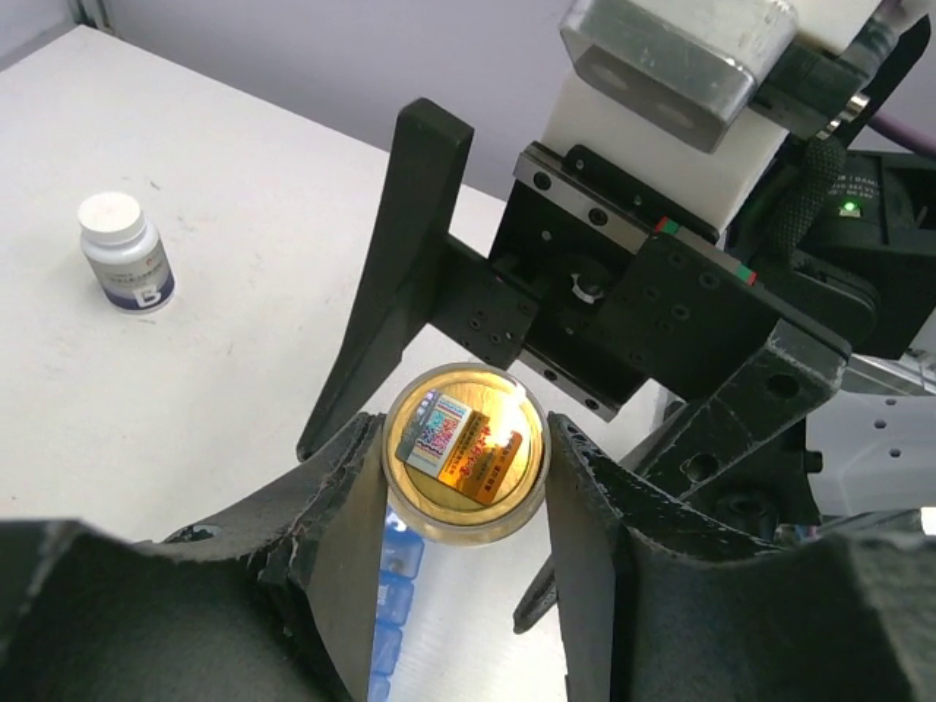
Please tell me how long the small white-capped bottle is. It measures roughly 9.1 cm.
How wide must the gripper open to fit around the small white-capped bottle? Around 5.0 cm, I'd say.
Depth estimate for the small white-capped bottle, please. 39.4 cm.
